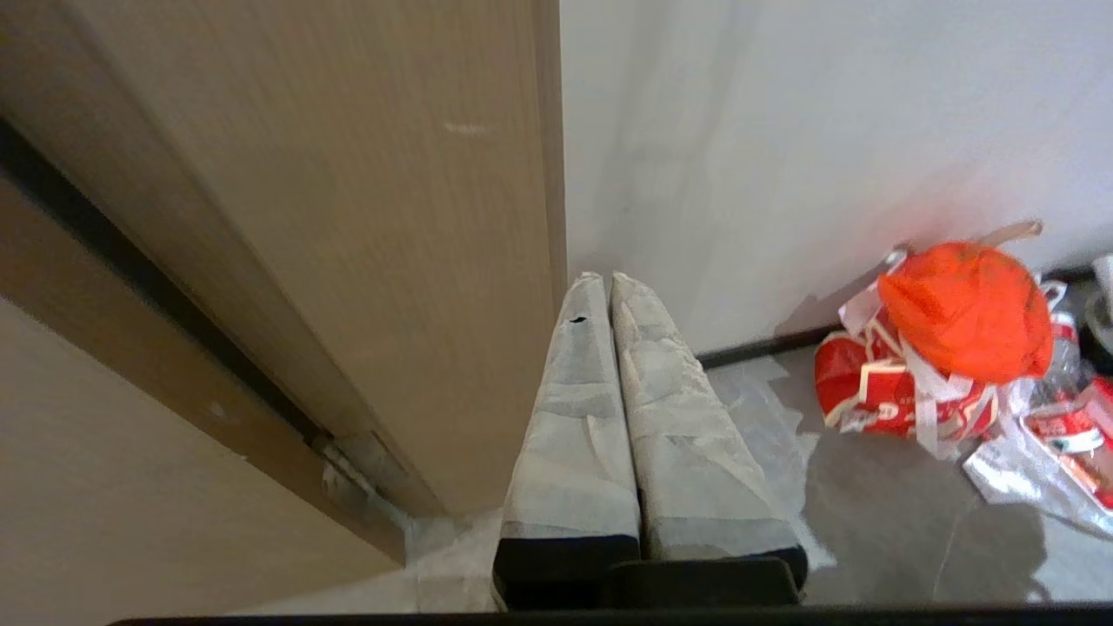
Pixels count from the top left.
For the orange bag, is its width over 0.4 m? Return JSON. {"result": false}
